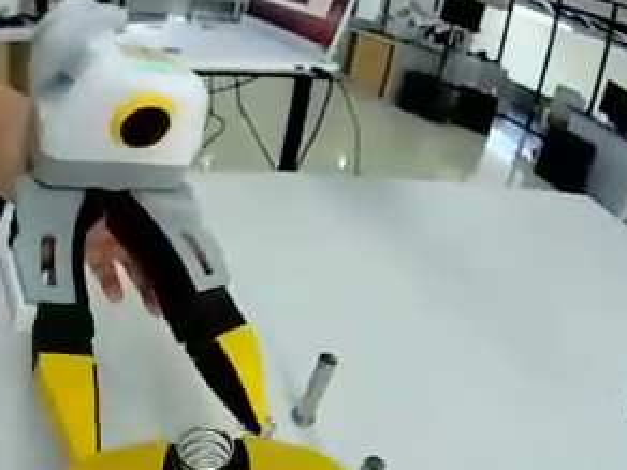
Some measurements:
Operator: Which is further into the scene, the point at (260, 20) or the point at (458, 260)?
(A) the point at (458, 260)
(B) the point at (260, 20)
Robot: (B)
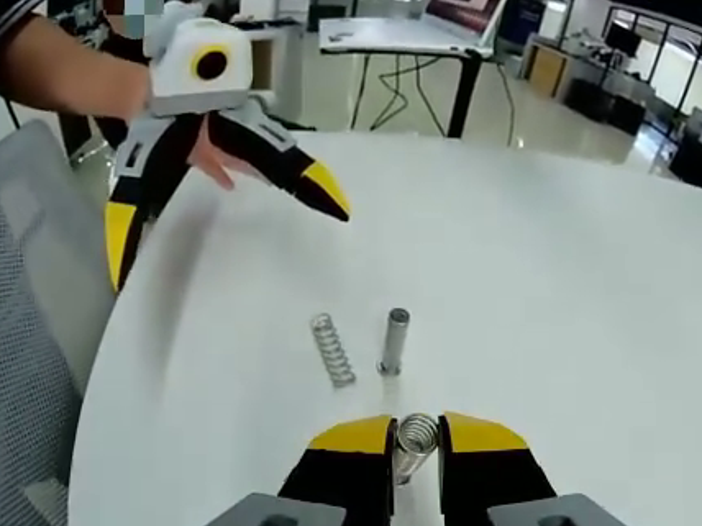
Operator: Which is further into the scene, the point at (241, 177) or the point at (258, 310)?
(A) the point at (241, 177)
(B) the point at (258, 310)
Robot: (A)
